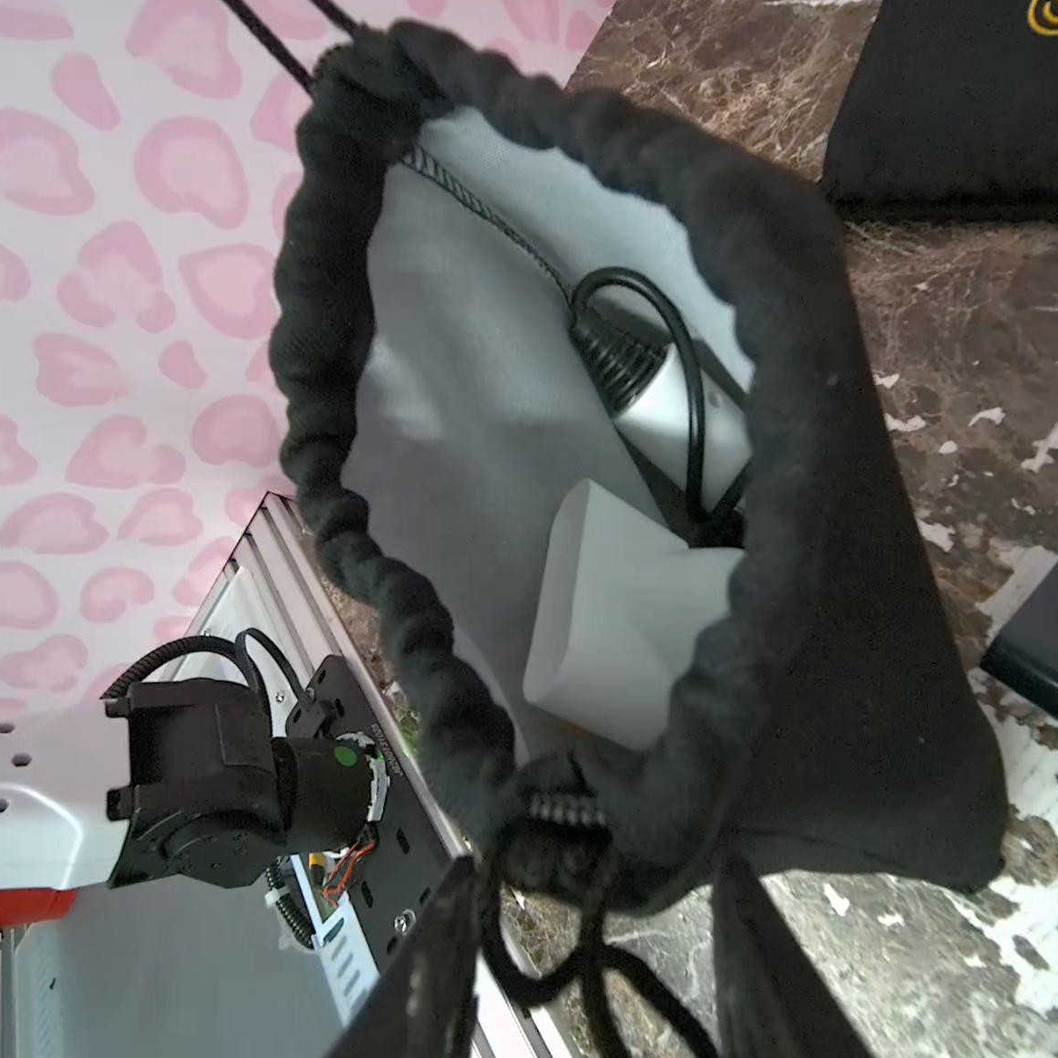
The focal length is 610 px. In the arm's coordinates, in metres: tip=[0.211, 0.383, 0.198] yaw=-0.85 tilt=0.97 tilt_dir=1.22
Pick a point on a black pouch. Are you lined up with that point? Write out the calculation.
Black pouch: pixel (1023, 104)
Where the gripper would land if it went straight down: (594, 886)
Gap right in the image ~ 0.106 m
Gap up in the image ~ 0.281 m
Image right, in the arm's axes = (cos(yaw), sin(yaw)) = (cos(-0.85), sin(-0.85)) = (0.660, -0.751)
Image up, in the arm's axes = (-sin(yaw), cos(yaw)) = (0.751, 0.660)
Move = gap right * image right + gap up * image up = 0.106 * (0.660, -0.751) + 0.281 * (0.751, 0.660) = (0.281, 0.106) m
New position = tip + move = (0.211, 0.383) + (0.281, 0.106) = (0.492, 0.489) m
Distance to move = sqrt(0.281**2 + 0.106**2) = 0.300 m
Lined up (within 0.02 m)? 0.300 >= 0.02, so no
